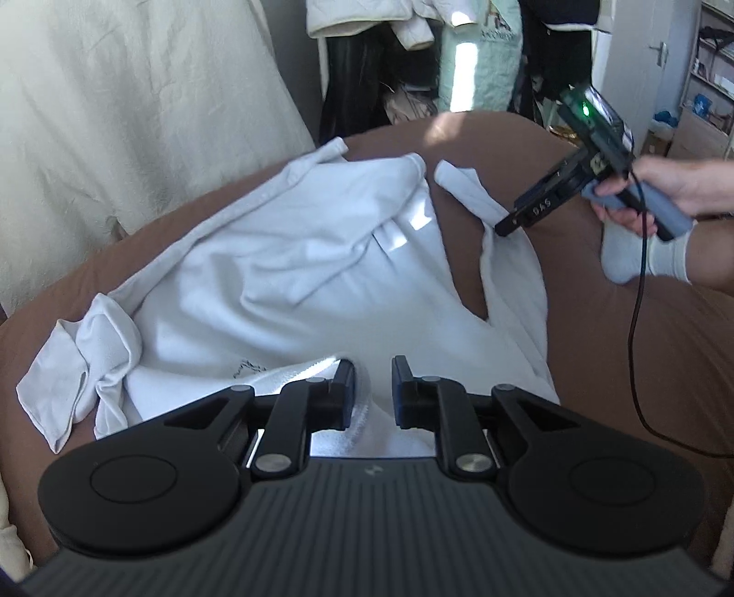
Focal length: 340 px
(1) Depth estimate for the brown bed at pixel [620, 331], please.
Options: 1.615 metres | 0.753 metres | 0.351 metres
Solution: 0.351 metres
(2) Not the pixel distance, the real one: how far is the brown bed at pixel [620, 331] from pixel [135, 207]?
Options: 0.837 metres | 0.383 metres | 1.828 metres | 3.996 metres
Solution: 0.837 metres
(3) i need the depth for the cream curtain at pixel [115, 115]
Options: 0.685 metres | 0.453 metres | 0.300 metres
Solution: 0.453 metres
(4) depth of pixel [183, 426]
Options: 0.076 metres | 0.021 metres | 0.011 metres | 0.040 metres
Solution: 0.076 metres
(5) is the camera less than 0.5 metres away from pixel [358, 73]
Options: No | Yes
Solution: No
